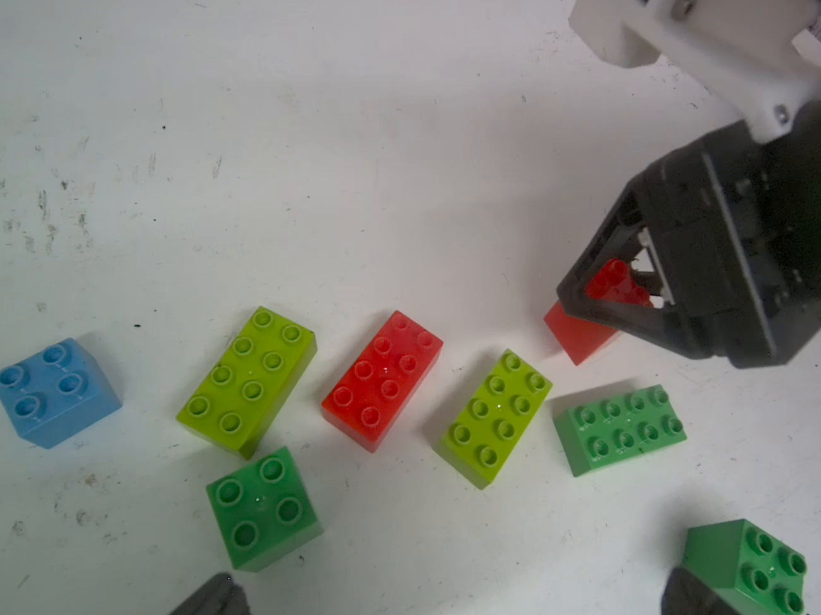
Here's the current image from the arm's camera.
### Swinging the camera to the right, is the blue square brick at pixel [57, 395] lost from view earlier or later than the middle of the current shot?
earlier

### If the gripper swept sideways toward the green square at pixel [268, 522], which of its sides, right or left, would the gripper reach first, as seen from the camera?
right

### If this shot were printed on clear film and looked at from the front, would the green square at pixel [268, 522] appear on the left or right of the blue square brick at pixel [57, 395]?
right

